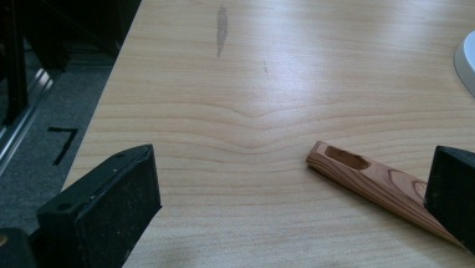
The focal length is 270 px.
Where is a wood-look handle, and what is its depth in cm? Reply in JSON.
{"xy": [383, 183], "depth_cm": 12.9}
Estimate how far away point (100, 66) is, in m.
1.171
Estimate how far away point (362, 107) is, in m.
0.185
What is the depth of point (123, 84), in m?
0.173
